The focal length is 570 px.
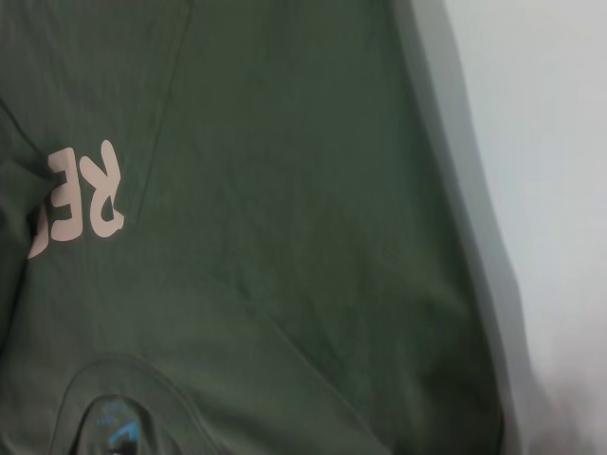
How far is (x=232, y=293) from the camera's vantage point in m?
0.27

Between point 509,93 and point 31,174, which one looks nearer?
point 509,93

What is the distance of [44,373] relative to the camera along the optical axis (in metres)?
0.38

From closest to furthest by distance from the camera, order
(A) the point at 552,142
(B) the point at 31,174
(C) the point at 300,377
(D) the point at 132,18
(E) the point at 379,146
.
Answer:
(A) the point at 552,142 → (E) the point at 379,146 → (C) the point at 300,377 → (D) the point at 132,18 → (B) the point at 31,174

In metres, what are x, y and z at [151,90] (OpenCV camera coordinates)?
(-0.080, -0.071, 0.292)

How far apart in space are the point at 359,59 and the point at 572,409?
0.455 ft

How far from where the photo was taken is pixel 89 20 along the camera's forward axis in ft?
1.05

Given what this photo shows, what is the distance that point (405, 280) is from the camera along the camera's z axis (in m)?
0.21

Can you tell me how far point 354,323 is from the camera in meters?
0.22

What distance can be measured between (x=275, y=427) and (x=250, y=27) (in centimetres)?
17.5

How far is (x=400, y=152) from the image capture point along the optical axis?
0.21m

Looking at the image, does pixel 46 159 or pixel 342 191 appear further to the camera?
pixel 46 159

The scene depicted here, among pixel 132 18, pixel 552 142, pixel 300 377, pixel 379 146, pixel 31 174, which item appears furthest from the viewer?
pixel 31 174

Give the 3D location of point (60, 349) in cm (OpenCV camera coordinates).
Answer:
(-15.6, 7.5, 36.5)

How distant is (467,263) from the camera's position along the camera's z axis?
199 millimetres

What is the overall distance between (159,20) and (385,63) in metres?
0.13

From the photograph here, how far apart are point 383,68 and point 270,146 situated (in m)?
0.06

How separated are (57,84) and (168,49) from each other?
10.2 cm

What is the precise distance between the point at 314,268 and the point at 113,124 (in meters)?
0.15

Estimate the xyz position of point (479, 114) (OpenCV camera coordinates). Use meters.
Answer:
(0.057, -0.039, 0.193)

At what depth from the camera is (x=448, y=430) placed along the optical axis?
0.652ft

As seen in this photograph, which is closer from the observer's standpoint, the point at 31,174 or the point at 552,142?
the point at 552,142

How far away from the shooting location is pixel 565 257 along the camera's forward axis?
18.0 centimetres
